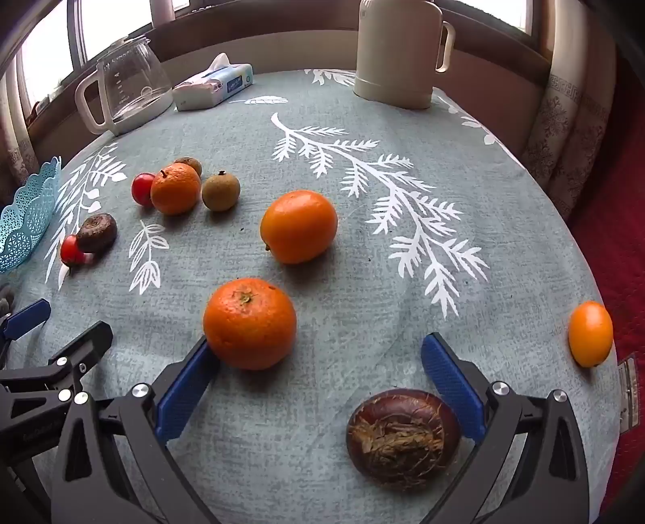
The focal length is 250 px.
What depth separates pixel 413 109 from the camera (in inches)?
10.97

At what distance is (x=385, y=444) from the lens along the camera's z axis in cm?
6.6

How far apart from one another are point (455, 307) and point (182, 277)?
0.157 meters

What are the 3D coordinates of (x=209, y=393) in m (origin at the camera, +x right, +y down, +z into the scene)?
(-0.051, 0.058, 0.095)

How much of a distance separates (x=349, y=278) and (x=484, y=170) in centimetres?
19.0

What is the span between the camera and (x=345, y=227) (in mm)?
149

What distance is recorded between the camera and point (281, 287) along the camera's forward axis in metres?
0.129

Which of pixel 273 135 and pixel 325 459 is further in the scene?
pixel 273 135

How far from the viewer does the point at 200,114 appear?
284mm

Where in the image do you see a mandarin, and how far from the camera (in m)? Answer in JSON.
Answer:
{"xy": [250, 322], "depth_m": 0.087}

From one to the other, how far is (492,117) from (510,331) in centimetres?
78.1

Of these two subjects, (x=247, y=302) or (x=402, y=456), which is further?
(x=247, y=302)

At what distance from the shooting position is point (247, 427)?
0.086 m

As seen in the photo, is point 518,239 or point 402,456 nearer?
point 402,456

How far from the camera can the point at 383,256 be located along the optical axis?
139 millimetres

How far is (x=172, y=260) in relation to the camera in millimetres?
140

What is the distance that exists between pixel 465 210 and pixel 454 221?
19 millimetres

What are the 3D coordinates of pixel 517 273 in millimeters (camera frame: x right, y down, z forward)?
(132, 5, 128)
